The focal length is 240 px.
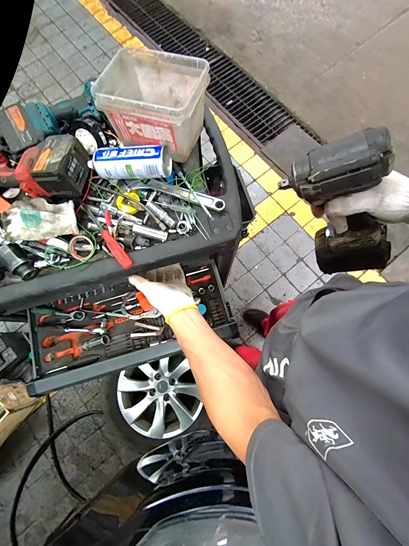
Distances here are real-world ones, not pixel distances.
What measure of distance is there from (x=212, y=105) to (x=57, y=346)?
194.7cm

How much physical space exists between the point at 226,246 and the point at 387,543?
480 mm

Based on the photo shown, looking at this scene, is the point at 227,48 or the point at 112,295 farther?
the point at 227,48

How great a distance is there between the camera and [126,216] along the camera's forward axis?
56.6 cm

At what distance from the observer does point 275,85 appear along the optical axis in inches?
75.03

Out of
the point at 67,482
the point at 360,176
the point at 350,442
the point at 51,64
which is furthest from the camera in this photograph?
the point at 51,64

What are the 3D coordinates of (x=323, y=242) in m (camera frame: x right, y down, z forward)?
(0.233, -0.059, 0.466)

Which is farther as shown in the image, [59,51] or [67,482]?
[59,51]

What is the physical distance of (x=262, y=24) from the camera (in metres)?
2.004

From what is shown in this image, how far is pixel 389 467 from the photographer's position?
176 millimetres

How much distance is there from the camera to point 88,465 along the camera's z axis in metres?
1.308

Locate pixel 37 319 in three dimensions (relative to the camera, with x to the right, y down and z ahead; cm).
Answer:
(-47.7, 13.1, 68.0)

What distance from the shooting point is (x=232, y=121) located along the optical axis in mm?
1817

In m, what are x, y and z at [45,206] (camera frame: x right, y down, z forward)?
(-0.344, -0.145, 0.517)

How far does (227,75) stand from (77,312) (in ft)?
7.336

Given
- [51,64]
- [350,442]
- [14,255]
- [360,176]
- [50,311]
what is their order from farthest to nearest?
[51,64], [50,311], [14,255], [360,176], [350,442]

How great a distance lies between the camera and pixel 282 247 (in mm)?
1544

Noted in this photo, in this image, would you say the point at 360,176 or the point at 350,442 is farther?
the point at 360,176

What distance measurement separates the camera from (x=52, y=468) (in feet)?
4.316

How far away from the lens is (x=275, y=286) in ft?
4.875

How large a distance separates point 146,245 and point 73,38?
2565 mm

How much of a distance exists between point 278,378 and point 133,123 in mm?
592

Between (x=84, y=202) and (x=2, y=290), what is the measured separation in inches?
10.21
